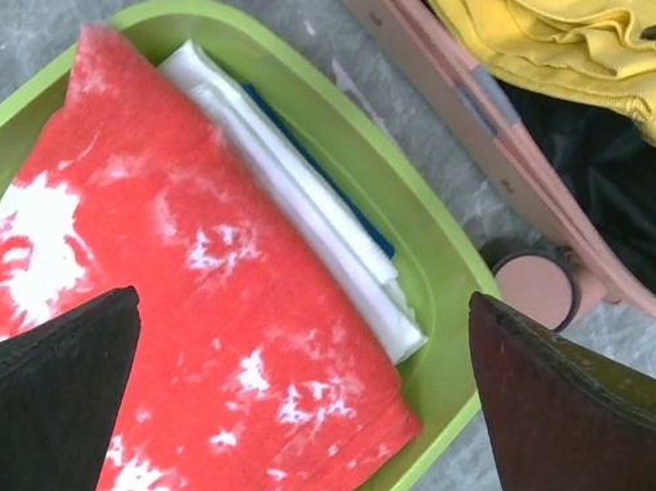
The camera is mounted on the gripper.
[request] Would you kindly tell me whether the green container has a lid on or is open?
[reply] Open at the top
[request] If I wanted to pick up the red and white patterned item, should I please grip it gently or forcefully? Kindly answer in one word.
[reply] Gently
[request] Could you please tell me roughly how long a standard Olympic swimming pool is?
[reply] A standard Olympic swimming pool is 50 metres long.
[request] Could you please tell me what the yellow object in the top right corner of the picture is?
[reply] It is a piece of yellow fabric, gathered in folds.
[request] how far the lime-green plastic tray near <428, 246> from gripper fingers
Round it. Tell me briefly.
[reply] Around 8 inches to the lime-green plastic tray near <428, 246>.
